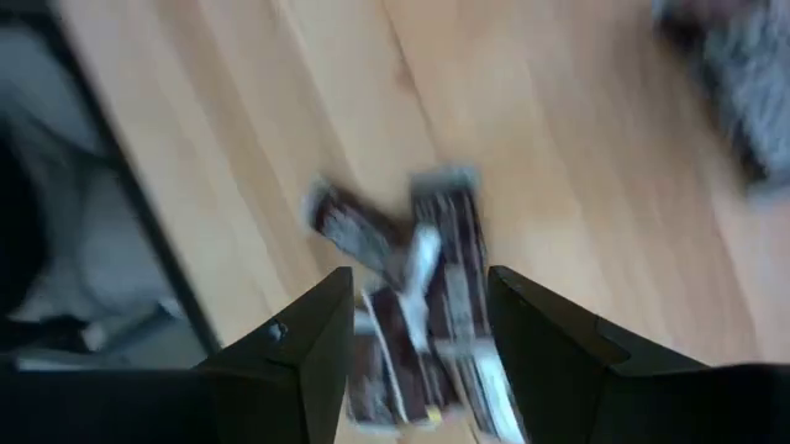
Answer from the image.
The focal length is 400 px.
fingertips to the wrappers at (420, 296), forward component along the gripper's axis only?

6.6 cm

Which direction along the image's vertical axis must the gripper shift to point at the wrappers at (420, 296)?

down

